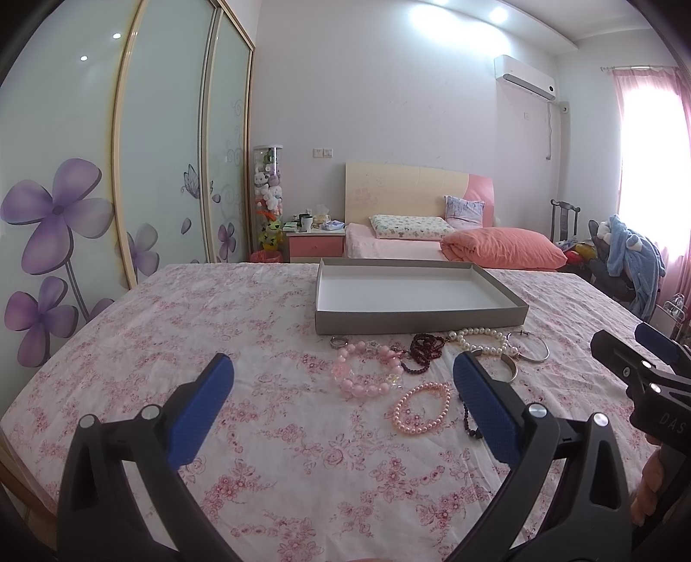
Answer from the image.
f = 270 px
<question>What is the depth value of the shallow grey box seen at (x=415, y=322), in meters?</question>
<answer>0.333</answer>
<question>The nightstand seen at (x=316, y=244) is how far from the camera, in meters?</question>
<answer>2.098</answer>
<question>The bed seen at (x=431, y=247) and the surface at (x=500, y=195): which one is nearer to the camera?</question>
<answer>bed seen at (x=431, y=247)</answer>
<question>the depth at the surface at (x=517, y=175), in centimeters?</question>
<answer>226.8</answer>
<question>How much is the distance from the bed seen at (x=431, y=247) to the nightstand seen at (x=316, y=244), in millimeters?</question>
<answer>893</answer>
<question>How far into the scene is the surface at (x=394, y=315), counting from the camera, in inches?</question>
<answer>12.9</answer>
